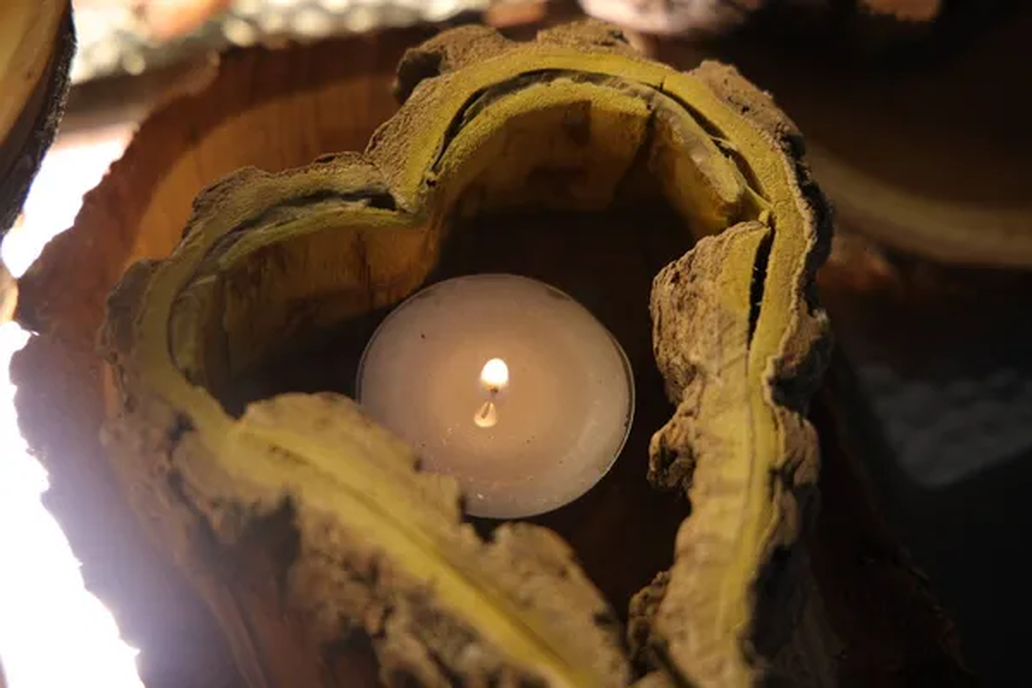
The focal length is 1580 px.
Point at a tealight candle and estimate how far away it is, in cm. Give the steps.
Location: (503, 389)
Edge pixels: (375, 334), (620, 448)
Size in pixels = sqrt((620 - 375)**2 + (448 - 334)**2) = 270 px
True size ~ 3.7 cm
Distance from the camera = focal length * true size / size in pixels = 1580 * 3.7 / 270 = 21.7 cm
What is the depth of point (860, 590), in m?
0.217
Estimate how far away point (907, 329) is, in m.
0.251
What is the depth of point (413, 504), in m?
0.173
